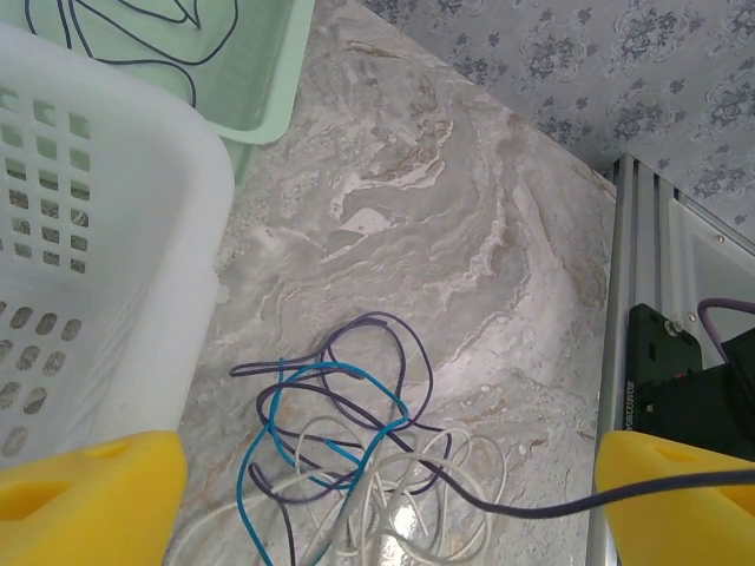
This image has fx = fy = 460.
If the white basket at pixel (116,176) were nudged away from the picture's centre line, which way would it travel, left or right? left
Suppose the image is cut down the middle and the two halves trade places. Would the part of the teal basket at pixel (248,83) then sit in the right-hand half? yes
